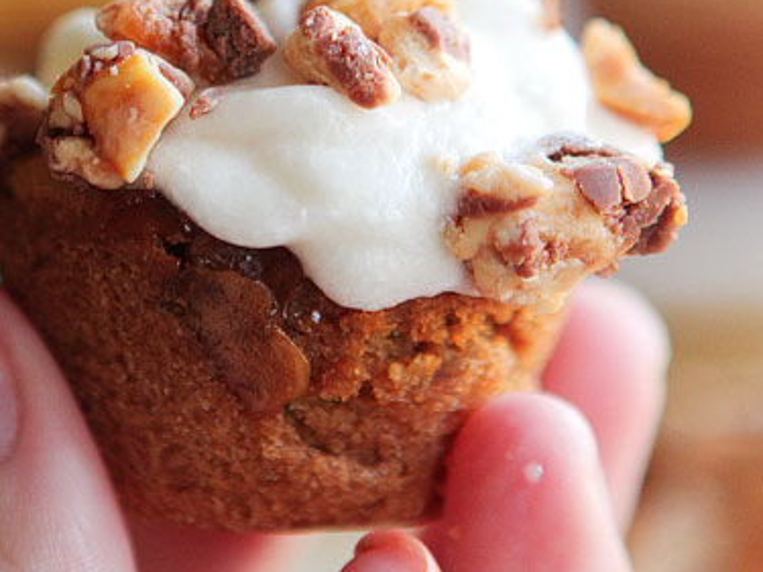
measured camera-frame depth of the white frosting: 6 in
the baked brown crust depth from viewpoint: 6 in
